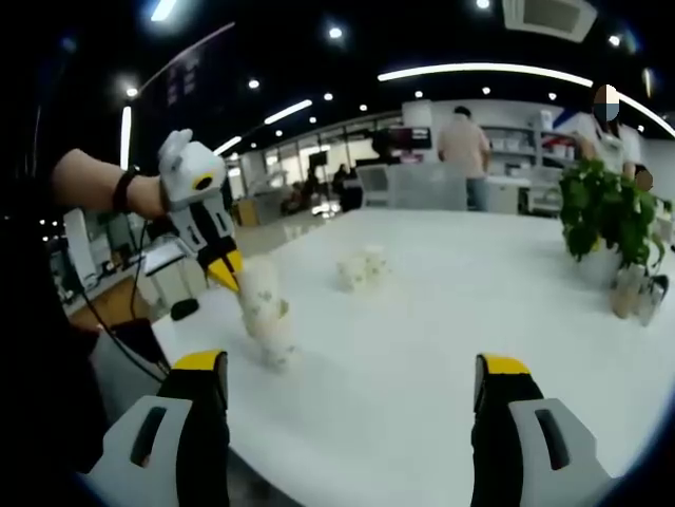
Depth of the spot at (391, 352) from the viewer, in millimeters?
around 322 mm
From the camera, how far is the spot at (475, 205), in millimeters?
around 2113 mm
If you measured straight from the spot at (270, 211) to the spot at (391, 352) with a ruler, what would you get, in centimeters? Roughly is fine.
around 569 cm
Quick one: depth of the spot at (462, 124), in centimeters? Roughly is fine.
around 194 cm
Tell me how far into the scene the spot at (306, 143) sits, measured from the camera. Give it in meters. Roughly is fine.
around 5.59 m
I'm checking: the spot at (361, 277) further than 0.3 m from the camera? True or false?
true
